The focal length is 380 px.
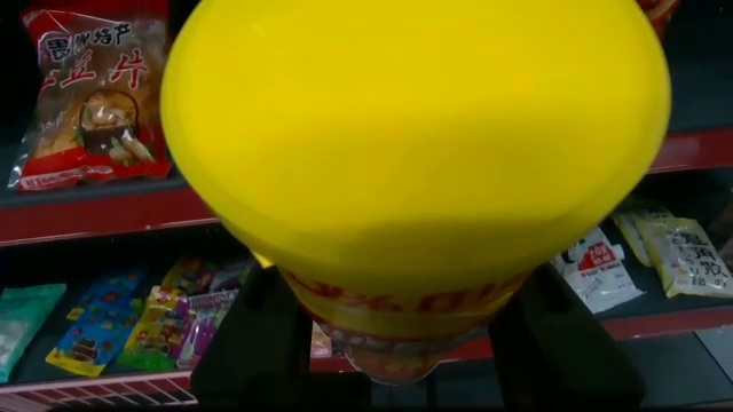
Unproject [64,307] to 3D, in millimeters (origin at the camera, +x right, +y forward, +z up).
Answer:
(-675, 828, -208)

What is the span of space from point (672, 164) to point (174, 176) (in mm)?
529

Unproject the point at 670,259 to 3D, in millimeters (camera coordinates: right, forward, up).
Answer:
(604, 740, -90)

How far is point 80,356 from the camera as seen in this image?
2.365 ft

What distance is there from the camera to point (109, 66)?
423 mm

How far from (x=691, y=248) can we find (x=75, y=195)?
1.044 meters

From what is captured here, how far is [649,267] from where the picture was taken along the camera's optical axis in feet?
2.470

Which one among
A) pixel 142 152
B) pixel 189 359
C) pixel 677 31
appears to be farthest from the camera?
pixel 189 359

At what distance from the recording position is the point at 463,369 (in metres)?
1.011

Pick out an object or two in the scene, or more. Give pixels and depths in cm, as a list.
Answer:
- shelf [103,212]: 39.9 cm

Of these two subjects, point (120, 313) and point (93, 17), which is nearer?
point (93, 17)

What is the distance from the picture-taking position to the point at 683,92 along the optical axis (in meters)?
0.435

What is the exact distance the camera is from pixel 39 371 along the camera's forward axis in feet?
2.452

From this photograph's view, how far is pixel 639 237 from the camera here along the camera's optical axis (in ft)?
2.600

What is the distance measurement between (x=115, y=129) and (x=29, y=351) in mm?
683

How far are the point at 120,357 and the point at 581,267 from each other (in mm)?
891

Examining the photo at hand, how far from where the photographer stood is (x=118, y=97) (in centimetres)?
41.1

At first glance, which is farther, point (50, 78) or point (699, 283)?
point (699, 283)
